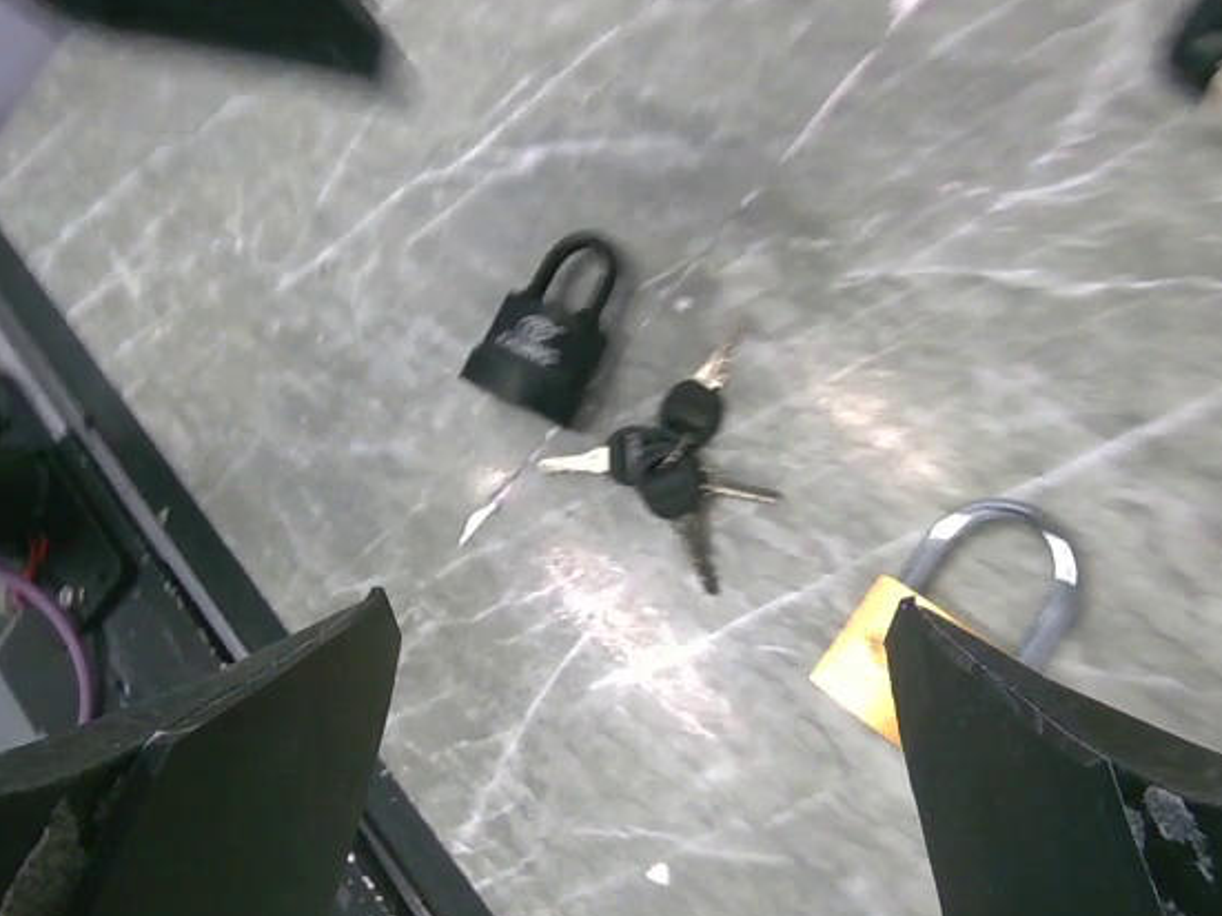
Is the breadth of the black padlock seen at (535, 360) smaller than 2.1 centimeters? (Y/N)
N.

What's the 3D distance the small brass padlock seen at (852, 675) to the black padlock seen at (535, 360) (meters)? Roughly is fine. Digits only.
0.19

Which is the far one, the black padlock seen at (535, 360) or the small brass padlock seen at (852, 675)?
black padlock

